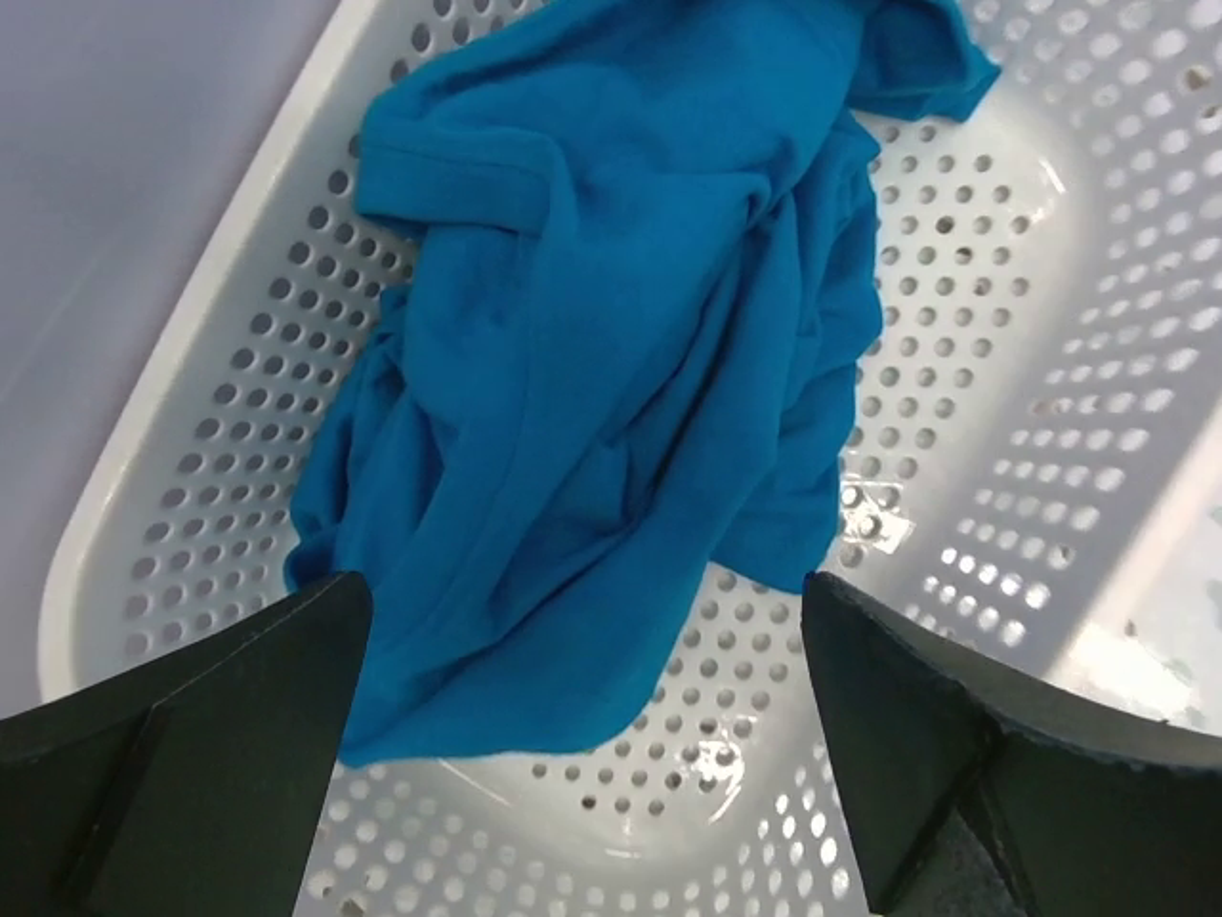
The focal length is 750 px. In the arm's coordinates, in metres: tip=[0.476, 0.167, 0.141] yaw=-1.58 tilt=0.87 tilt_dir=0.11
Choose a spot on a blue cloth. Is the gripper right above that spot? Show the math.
Blue cloth: at (604, 400)
Where the gripper would land: (608, 567)
Offset right in the image ≈ 0.002 m
Offset up in the image ≈ 0.039 m
Image right, in the arm's axes = (cos(yaw), sin(yaw)) = (cos(-1.58), sin(-1.58)) = (-0.009, -1.000)
Image up, in the arm's axes = (-sin(yaw), cos(yaw)) = (1.000, -0.009)
Move = offset right · image right + offset up · image up = 0.002 · (-0.009, -1.000) + 0.039 · (1.000, -0.009) = (0.039, -0.002) m
New position = tip + move = (0.476, 0.167) + (0.039, -0.002) = (0.515, 0.165) m
Length of the move = √(0.039² + (-0.002)²) = 0.039 m
Lined up (within 0.02 m)? 0.039 ≥ 0.02, so no
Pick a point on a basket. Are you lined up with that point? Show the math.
Basket: at (1033, 478)
Where the gripper would land: (608, 567)
Offset right in the image ≈ 0.119 m
Offset up in the image ≈ 0.022 m
Image right, in the arm's axes = (cos(yaw), sin(yaw)) = (cos(-1.58), sin(-1.58)) = (-0.009, -1.000)
Image up, in the arm's axes = (-sin(yaw), cos(yaw)) = (1.000, -0.009)
Move = offset right · image right + offset up · image up = 0.119 · (-0.009, -1.000) + 0.022 · (1.000, -0.009) = (0.021, -0.119) m
New position = tip + move = (0.476, 0.167) + (0.021, -0.119) = (0.497, 0.048) m
Length of the move = √(0.021² + (-0.119)²) = 0.121 m
Lined up (within 0.02 m)? 0.121 ≥ 0.02, so no
